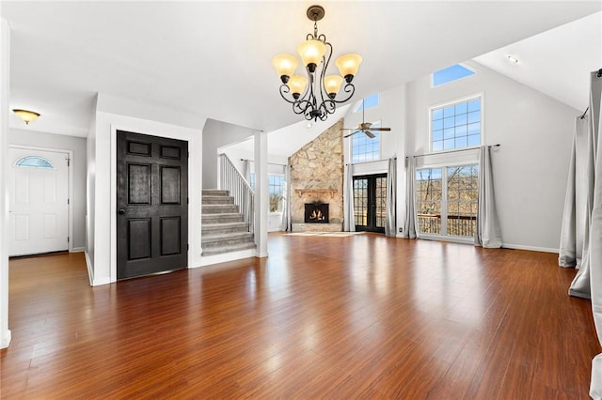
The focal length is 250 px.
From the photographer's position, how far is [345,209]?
9625mm

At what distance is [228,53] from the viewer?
2.41 metres

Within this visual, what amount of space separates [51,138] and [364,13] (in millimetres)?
7004

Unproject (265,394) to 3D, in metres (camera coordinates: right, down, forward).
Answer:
(-0.21, 1.15, 1.50)

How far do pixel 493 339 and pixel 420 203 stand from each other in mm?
6280

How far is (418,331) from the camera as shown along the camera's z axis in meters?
2.22

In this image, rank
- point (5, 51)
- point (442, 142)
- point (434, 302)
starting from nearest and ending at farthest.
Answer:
point (5, 51) → point (434, 302) → point (442, 142)

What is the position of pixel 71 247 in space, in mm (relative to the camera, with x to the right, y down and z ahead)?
(-5234, 1081, 5754)

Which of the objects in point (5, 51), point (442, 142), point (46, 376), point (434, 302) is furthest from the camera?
point (442, 142)

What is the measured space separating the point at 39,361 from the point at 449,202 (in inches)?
326

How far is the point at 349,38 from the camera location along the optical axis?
7.16 ft

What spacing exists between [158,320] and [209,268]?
1.97 meters

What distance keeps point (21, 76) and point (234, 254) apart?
149 inches

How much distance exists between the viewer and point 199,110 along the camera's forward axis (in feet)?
13.1

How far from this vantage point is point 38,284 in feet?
11.3

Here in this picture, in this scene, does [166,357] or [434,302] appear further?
[434,302]

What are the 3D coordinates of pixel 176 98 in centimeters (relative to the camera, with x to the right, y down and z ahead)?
(-173, -142, 351)

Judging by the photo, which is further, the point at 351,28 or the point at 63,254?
the point at 63,254

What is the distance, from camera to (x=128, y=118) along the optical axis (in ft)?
12.3

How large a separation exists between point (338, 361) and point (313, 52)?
2.29 meters

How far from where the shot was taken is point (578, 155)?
4.39 meters

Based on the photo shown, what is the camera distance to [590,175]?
3.03m

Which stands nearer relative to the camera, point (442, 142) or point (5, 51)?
point (5, 51)
